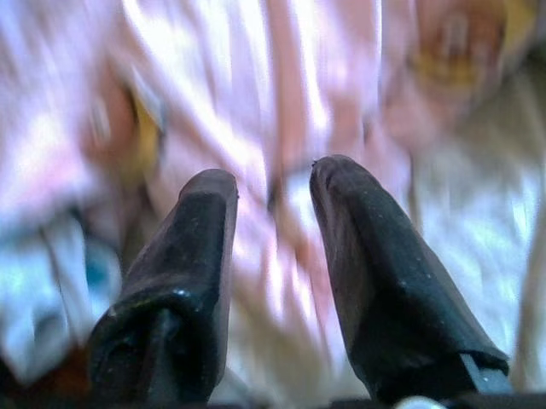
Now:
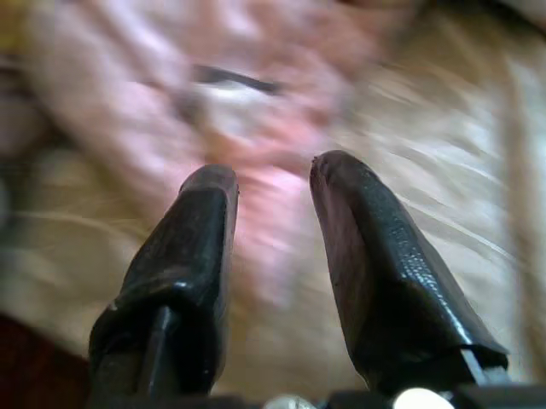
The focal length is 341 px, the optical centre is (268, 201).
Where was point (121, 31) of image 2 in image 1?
[305, 114]
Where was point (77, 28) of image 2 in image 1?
[282, 116]
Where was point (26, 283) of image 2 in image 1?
hidden
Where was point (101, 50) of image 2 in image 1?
[294, 130]
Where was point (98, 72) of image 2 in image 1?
[290, 145]
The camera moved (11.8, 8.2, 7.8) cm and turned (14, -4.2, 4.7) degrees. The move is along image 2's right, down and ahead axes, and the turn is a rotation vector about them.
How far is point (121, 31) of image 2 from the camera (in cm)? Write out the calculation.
In image 1: (305, 114)
Lens distortion: small
Corrected for the turn = (305, 114) rotated by (-14, 4.2, -4.7) degrees = (325, 195)
Shift in x = 325 - 121 = 204 px
Pixels from centre = 325 - 268 = 57 px
Depth = (focal length × move right - pixels from centre × move ahead) / shift = (341 × 11.8 - 57 × 7.8) / 204 = (4023.8 - 444.6) / 204 = 3579.2 / 204 = 17.5 cm
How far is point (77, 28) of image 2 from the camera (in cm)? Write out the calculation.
In image 1: (282, 116)
Lens distortion: small
Corrected for the turn = (282, 116) rotated by (-14, 4.2, -4.7) degrees = (303, 199)
Shift in x = 303 - 77 = 226 px
Pixels from centre = 303 - 268 = 35 px
Depth = (focal length × move right - pixels from centre × move ahead) / shift = (341 × 11.8 - 35 × 7.8) / 226 = (4023.8 - 273) / 226 = 3750.8 / 226 = 16.6 cm
